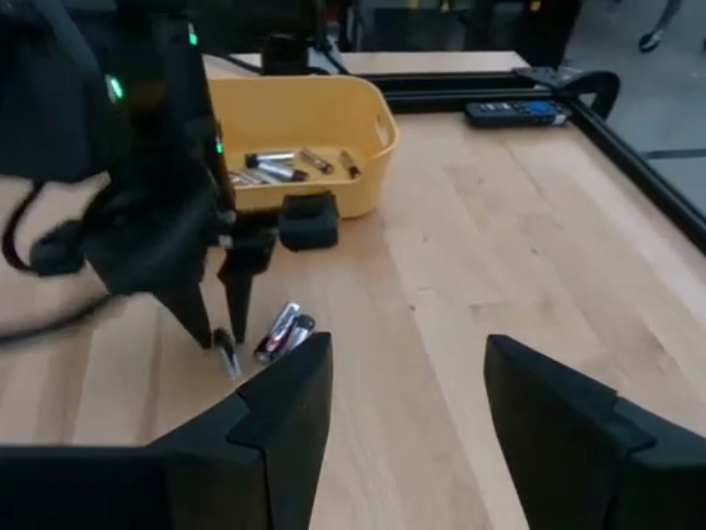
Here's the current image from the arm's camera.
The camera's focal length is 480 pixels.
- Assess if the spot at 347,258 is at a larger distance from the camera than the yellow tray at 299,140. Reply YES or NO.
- NO
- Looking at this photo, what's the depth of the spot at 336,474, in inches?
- Close to 11.1 in.
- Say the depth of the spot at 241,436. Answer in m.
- I'd estimate 0.060 m.
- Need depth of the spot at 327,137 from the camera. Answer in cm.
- The depth is 51.3 cm.
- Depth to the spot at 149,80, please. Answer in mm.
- The depth is 216 mm.
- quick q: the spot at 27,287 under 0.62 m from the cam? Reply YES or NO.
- YES
